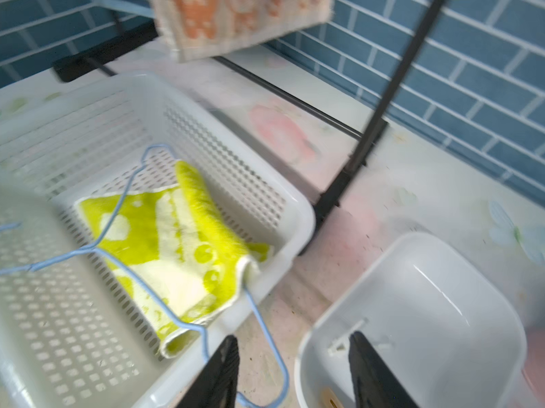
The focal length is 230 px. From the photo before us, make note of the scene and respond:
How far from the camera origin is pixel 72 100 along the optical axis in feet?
1.05

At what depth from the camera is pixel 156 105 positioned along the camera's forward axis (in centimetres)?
37.1

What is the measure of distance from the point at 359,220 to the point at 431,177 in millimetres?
179

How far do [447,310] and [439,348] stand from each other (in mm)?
48

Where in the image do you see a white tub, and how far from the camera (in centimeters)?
(454, 283), 27.8 centimeters

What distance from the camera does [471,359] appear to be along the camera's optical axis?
251mm

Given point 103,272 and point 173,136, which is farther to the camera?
point 173,136

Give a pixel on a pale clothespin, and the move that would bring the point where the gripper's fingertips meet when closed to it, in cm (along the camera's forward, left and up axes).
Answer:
(340, 343), offset (17.4, -7.5, -10.4)

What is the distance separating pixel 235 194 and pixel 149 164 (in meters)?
0.17

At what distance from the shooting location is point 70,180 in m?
0.36

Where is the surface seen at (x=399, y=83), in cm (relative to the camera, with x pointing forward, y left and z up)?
(24.6, -13.9, 12.3)

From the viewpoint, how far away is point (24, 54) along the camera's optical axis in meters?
0.53

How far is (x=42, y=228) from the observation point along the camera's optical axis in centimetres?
31.9

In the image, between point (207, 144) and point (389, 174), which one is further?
point (389, 174)

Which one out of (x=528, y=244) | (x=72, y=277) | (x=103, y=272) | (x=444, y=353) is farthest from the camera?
(x=528, y=244)

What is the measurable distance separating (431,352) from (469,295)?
82 millimetres

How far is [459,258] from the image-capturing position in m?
0.26

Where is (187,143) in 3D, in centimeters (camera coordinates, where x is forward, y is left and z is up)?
(36.9, 13.0, 8.6)

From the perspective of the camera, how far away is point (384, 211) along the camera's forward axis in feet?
1.22
